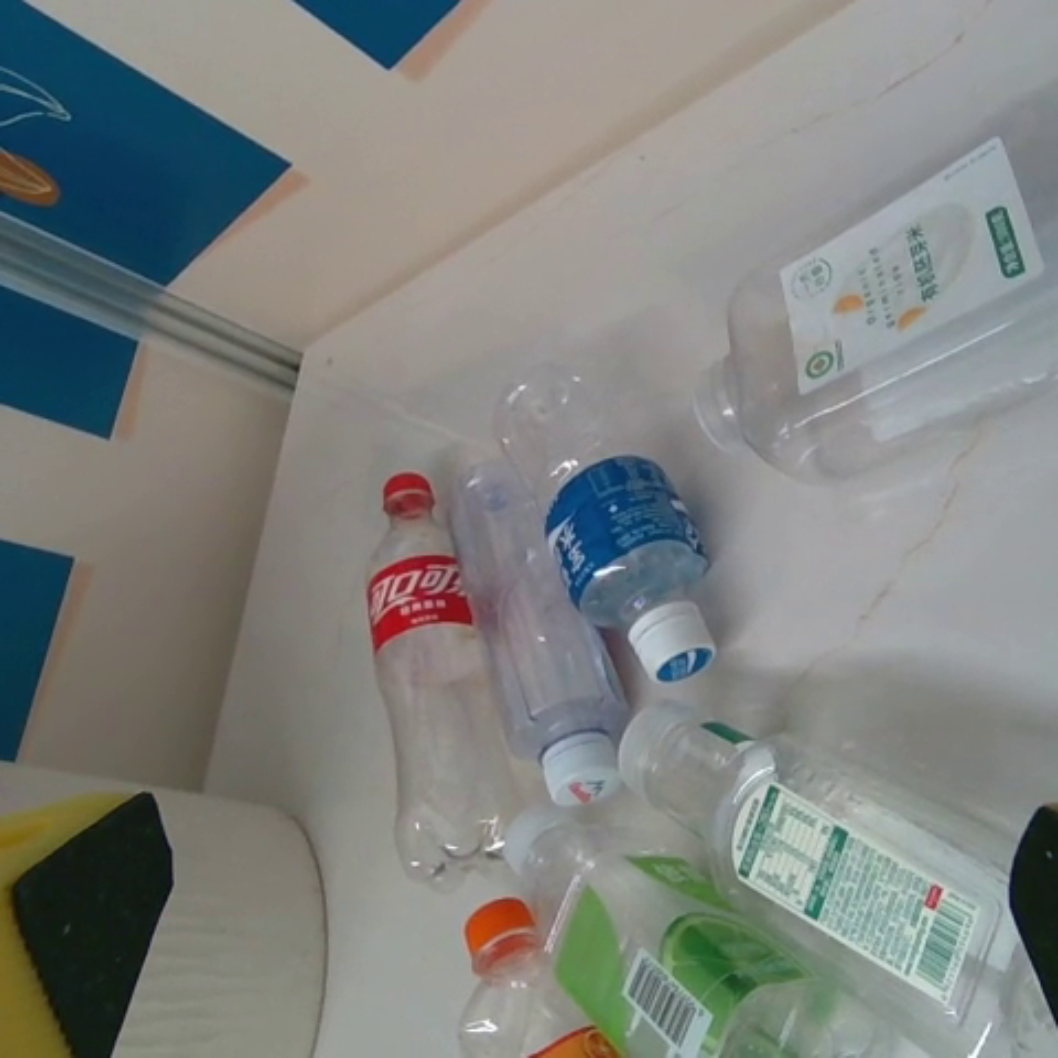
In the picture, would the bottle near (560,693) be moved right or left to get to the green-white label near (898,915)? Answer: right
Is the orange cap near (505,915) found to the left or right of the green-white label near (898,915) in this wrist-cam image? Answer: left
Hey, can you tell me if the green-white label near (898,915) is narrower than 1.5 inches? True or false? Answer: true
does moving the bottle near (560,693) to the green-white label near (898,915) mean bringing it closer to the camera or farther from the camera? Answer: closer
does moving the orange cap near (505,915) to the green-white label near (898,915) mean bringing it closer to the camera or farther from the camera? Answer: closer
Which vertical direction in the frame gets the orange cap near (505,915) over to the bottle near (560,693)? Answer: up
